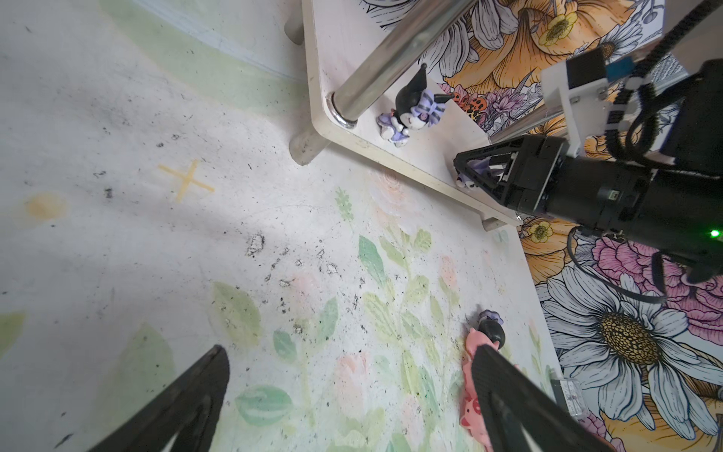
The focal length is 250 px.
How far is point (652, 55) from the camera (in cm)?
20.1
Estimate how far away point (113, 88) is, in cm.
15.7
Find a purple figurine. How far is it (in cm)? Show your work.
Pixel: (418, 112)
Opposite edges: (397, 95), (432, 125)
Apparent size = √((432 − 397)² + (125 − 95)²) = 46 px
Physical size ≈ 3.9 cm
Depth = focal length × physical size / apparent size = 250 × 3.9 / 46 = 21.2 cm
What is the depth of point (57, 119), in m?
0.134
